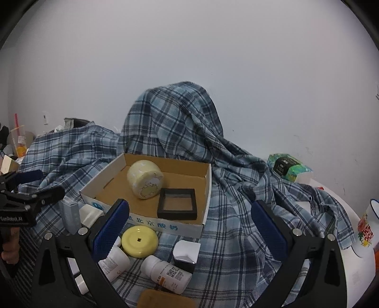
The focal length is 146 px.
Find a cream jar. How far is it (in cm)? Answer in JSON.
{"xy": [145, 179], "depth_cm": 25.9}
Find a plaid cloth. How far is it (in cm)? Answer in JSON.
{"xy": [237, 194], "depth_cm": 28.7}
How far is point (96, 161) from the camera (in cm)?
36.4
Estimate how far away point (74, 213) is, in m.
0.162
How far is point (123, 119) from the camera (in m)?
0.515
